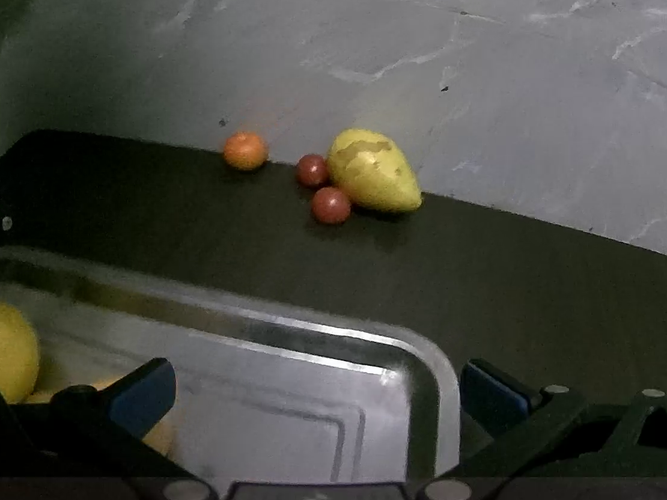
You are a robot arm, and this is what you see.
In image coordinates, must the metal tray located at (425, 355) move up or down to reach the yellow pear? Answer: Up
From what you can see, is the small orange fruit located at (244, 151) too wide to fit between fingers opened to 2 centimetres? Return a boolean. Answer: True
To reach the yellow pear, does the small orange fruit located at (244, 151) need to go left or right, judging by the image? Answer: Right
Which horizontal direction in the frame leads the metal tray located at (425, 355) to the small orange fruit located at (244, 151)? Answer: Left
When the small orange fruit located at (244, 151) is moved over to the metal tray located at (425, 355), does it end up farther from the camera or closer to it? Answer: Closer
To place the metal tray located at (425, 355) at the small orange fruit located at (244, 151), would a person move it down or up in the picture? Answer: Up
